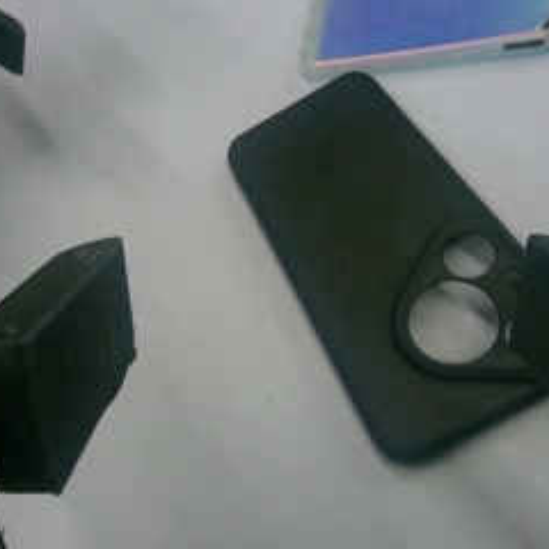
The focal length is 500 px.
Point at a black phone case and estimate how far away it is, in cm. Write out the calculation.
Pixel: (364, 202)
Edges: (307, 309), (489, 213)
Size in the image = sqrt((489 - 307)^2 + (309 - 213)^2) = 206 px
Physical size ≈ 7.4 cm
Depth = focal length * physical size / size in the image = 500 * 7.4 / 206 = 18.0 cm
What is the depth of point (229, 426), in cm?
18.3
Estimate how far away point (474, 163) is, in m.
0.199
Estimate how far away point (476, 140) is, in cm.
20.4
